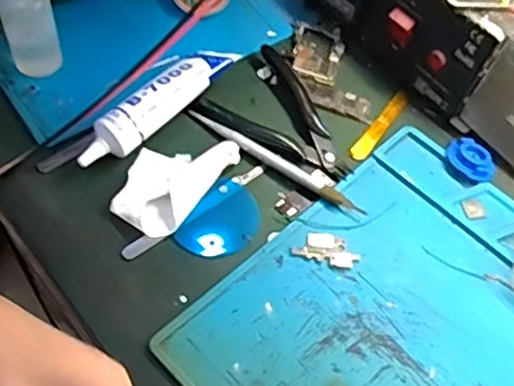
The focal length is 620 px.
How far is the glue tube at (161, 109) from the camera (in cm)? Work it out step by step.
Edges: (79, 165), (217, 52)
True size ≈ 12.6 cm
Size in the image = √((217 - 79)² + (165 - 52)²) = 178 px
Depth = focal length · true size / size in the image = 620 · 12.6 / 178 = 43.9 cm
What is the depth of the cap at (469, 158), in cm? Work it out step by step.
Edges: (444, 161), (493, 161)
True size ≈ 3.4 cm
Size in the image = 493 - 444 = 49 px
Depth = focal length · true size / size in the image = 620 · 3.4 / 49 = 43.0 cm
